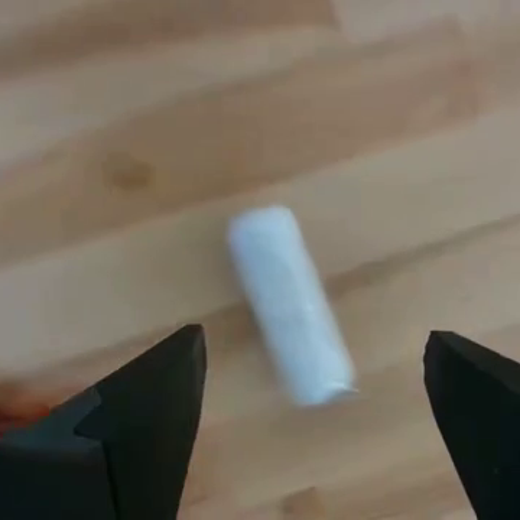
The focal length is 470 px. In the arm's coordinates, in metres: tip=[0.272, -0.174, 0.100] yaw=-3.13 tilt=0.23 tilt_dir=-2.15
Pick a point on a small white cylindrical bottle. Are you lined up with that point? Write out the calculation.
Small white cylindrical bottle: pixel (292, 305)
Spot straight below the gripper: (273, 283)
Offset right in the image ≈ 0.007 m
Offset up in the image ≈ -0.009 m
Image right, in the arm's axes = (cos(yaw), sin(yaw)) = (cos(-3.13), sin(-3.13)) = (-1.000, -0.012)
Image up, in the arm's axes = (-sin(yaw), cos(yaw)) = (0.012, -1.000)
Move = offset right · image right + offset up · image up = 0.007 · (-1.000, -0.012) + (-0.009) · (0.012, -1.000) = (-0.007, 0.009) m
Goal = tip + move = (0.272, -0.174) + (-0.007, 0.009) = (0.265, -0.165) m
Distance to move = √((-0.007)² + 0.009²) = 0.011 m
Lined up (within 0.02 m)? 0.011 < 0.02, so yes
